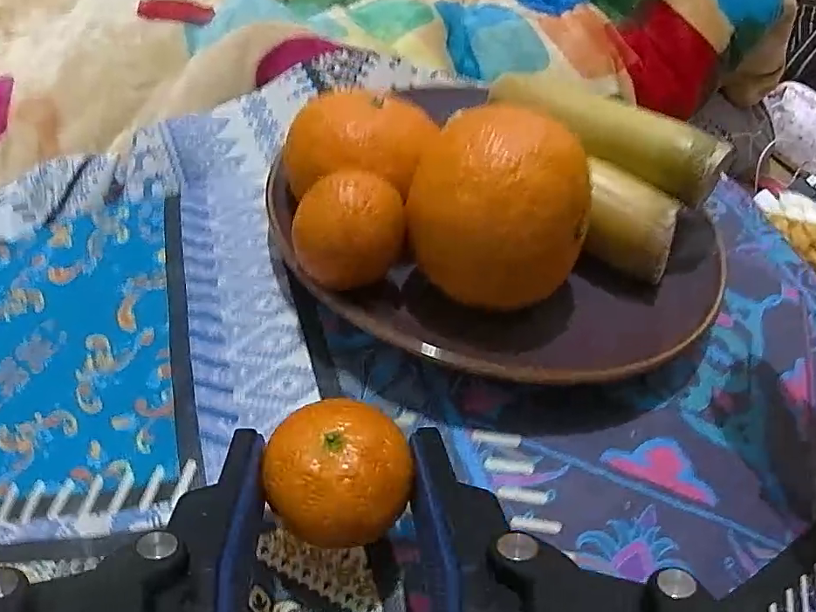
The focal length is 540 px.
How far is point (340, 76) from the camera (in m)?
0.35
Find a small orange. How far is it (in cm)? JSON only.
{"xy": [335, 469], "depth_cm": 10.3}
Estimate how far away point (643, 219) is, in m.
0.17
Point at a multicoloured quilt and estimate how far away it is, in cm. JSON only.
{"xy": [5, 66], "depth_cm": 39.4}
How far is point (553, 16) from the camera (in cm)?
51.0
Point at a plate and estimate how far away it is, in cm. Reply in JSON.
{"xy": [606, 326], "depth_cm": 17.4}
